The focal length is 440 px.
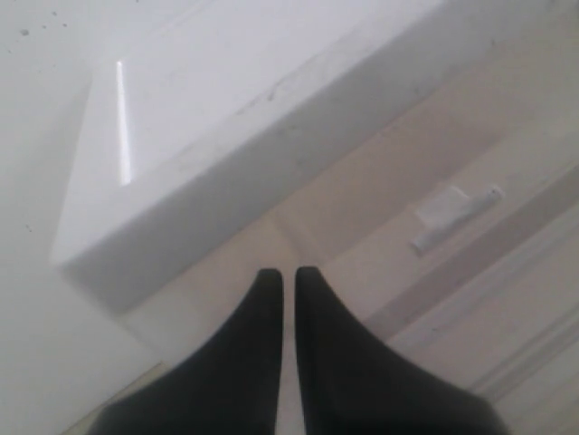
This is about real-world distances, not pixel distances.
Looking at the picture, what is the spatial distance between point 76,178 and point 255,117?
0.232 ft

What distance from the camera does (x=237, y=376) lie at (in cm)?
6.5

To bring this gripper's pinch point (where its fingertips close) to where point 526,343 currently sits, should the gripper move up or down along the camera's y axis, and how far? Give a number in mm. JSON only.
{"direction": "down", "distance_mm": 37}

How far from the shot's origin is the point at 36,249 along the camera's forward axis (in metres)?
0.340

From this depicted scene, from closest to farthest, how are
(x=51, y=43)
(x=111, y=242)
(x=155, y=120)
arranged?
(x=111, y=242)
(x=155, y=120)
(x=51, y=43)

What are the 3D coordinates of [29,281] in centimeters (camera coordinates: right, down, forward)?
(-20.1, 6.5, 35.0)

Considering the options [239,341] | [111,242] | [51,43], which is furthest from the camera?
[51,43]

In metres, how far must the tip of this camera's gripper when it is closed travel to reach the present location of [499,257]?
0.128

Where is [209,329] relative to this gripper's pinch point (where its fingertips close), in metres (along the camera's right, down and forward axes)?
(-0.024, 0.005, 0.006)

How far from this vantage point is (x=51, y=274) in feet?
1.157

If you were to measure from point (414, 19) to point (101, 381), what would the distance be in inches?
17.00

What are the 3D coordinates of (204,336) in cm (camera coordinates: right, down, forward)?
(-2.4, 4.0, 12.7)

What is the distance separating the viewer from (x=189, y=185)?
0.341 ft

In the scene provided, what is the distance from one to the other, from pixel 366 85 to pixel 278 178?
0.031 metres

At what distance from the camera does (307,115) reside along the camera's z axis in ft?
0.344

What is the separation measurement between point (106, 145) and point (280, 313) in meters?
0.102

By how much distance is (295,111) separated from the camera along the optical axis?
0.104m

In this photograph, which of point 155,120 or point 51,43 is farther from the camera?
point 51,43

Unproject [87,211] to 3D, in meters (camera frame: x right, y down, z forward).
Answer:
(-0.053, 0.004, 0.118)

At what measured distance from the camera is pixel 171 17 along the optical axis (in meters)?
0.305

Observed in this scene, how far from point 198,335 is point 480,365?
14.4 cm

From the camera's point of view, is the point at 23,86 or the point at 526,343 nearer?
the point at 526,343

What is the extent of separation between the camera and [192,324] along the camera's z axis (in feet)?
0.414

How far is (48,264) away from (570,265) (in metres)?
0.349

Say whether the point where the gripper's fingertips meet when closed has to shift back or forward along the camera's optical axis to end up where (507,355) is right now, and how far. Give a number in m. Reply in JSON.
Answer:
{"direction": "forward", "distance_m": 0.091}

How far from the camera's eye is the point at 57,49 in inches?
11.35

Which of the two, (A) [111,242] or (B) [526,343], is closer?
(A) [111,242]
